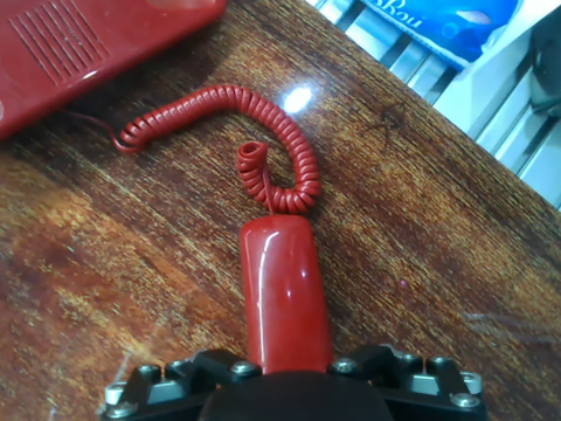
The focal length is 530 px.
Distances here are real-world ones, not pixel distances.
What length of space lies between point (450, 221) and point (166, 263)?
0.619 ft

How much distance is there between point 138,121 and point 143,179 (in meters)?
0.04

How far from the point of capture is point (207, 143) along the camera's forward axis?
1.114 feet

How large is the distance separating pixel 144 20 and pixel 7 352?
0.679 ft

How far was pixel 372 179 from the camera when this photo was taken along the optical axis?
0.35 meters

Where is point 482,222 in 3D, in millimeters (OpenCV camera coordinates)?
(138, 8, 357)

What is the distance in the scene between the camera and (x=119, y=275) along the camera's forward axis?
1.064 feet

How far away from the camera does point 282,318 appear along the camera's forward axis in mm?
299

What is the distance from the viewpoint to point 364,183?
1.146 ft

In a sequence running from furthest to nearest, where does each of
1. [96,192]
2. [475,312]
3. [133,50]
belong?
1. [475,312]
2. [96,192]
3. [133,50]

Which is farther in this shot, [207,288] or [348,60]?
[348,60]

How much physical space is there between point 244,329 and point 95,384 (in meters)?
0.09

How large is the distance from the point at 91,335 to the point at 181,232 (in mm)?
79

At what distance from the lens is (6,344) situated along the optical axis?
314 mm

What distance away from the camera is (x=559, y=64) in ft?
1.13

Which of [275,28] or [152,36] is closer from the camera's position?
[152,36]

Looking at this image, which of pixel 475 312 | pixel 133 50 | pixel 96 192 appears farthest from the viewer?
pixel 475 312

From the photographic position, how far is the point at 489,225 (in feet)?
1.17

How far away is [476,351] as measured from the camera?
346 millimetres

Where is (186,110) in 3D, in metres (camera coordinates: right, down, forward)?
(-0.058, -0.061, 0.327)

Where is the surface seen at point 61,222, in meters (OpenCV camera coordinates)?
(-0.131, 0.007, 0.323)

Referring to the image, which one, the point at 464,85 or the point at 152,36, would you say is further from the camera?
the point at 464,85

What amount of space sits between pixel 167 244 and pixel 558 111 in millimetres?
278
